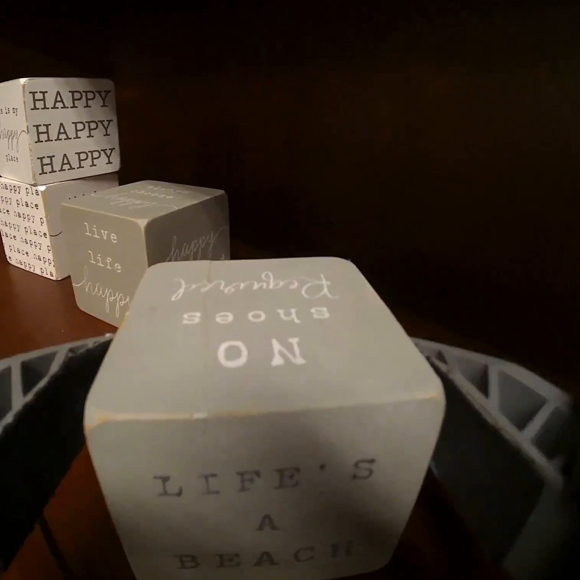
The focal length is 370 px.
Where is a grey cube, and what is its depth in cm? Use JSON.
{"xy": [143, 225], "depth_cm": 18.8}
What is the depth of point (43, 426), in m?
0.071
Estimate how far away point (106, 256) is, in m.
0.210
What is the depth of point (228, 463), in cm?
7.1
